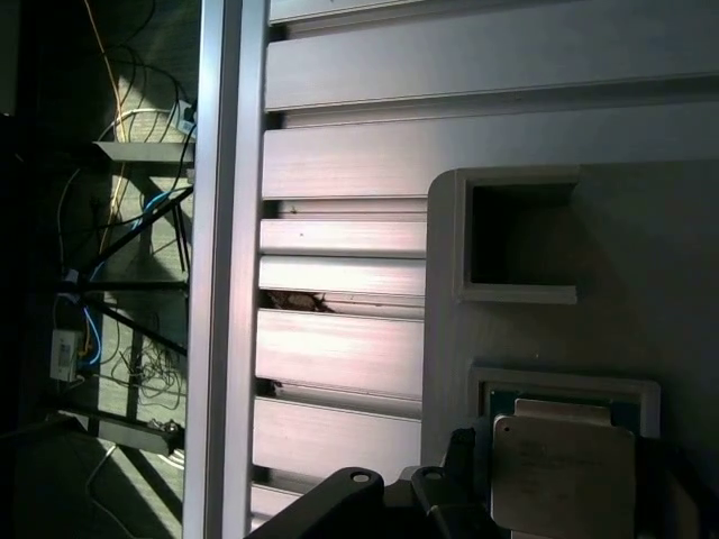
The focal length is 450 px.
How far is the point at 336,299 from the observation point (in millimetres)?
212

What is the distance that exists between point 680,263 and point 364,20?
0.165 meters

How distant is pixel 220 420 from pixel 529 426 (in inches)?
6.26

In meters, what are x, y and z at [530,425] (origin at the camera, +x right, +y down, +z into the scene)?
(0.053, 0.046, 0.137)

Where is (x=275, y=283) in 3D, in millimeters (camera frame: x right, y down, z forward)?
(-41, 4, 218)

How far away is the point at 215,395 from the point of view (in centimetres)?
23.0

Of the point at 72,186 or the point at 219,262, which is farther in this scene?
the point at 72,186

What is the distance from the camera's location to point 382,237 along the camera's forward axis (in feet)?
0.665

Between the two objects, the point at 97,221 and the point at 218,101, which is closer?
the point at 218,101

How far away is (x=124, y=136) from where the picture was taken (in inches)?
44.83

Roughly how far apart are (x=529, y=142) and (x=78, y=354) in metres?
1.317

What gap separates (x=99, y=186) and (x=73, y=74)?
0.306m

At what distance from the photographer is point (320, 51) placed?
20.6 cm

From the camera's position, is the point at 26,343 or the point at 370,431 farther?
the point at 26,343

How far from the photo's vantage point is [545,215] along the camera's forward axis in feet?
0.560

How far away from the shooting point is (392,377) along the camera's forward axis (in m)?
0.200

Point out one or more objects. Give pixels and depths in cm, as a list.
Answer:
- cpu [562,477]: 12.8 cm

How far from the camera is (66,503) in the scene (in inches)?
46.72
